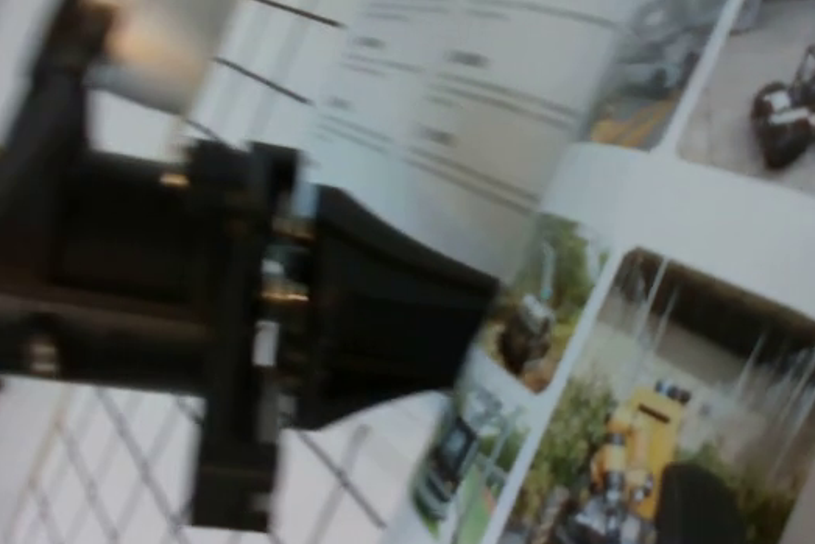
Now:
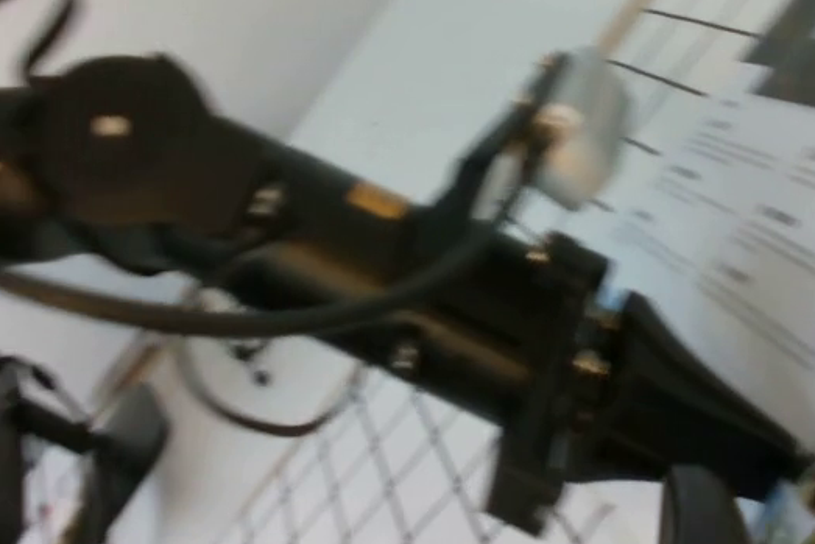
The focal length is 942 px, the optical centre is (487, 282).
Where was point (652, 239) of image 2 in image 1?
[349, 121]
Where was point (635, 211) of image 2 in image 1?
[330, 99]
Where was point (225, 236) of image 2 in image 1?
moved
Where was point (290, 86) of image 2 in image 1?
out of view
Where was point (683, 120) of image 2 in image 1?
out of view
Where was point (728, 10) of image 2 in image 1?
out of view
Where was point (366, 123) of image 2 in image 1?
hidden
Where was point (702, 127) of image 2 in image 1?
out of view
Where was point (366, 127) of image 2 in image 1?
hidden
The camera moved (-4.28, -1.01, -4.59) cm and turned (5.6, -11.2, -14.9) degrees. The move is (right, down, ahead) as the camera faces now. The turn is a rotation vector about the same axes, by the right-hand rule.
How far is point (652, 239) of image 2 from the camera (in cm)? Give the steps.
Same point in image 1: (349, 121)
Lens distortion: small
With the camera's turn undone = (349, 121) rotated by (-5.6, 11.2, 14.9) degrees = (566, 209)
Disparity in x = 566 − 652 = -86 px
Pixels from centre = 566 − 487 = 79 px
Depth = (focal length × move right − pixels from centre × move ahead) ÷ disparity = (942 × (-4.28) − 79 × (-4.59)) ÷ (-86) = (-4031.76 − (-362.61)) ÷ (-86) = -3669.15 ÷ (-86) = 42.7 cm
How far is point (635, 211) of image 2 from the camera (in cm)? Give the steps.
Same point in image 1: (330, 99)
Lens distortion: small
With the camera's turn undone = (330, 99) rotated by (-5.6, 11.2, 14.9) degrees = (554, 184)
Disparity in x = 554 − 635 = -81 px
Pixels from centre = 554 − 487 = 67 px
Depth = (focal length × move right − pixels from centre × move ahead) ÷ disparity = (942 × (-4.28) − 67 × (-4.59)) ÷ (-81) = (-4031.76 − (-307.53)) ÷ (-81) = -3724.23 ÷ (-81) = 46.0 cm
